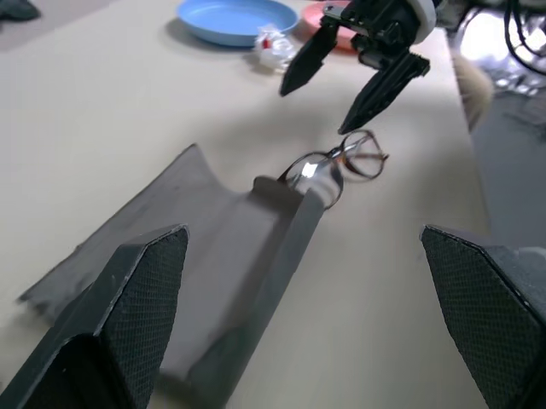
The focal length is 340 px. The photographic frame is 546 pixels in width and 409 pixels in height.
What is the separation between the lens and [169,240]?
0.288 feet

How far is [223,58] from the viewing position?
18.12 inches

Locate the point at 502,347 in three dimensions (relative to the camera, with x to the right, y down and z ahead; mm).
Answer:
(45, 28, 65)

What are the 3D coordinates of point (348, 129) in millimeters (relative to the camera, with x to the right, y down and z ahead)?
(59, -62, 269)

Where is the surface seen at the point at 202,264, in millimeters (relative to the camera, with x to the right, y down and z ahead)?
(-49, 40, 231)

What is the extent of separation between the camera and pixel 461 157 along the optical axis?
0.342 meters

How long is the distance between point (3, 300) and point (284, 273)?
6.73 inches

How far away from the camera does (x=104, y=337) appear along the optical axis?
5.7 centimetres

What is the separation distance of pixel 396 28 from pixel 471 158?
165 millimetres

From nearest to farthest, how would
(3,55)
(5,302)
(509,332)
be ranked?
(509,332) → (5,302) → (3,55)

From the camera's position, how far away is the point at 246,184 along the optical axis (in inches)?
11.30

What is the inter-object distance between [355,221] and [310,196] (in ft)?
0.165

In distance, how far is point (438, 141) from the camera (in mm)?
358

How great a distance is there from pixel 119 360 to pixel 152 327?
0.044 ft

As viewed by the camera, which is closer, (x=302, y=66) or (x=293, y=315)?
(x=293, y=315)

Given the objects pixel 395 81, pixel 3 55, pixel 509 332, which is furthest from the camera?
pixel 3 55

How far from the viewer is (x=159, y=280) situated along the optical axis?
79 millimetres

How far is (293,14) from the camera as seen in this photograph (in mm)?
541

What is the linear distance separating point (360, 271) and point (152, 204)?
0.163 metres

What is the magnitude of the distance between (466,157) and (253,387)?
0.303m

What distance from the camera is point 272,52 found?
1.385 ft

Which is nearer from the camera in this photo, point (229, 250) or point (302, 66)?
point (229, 250)
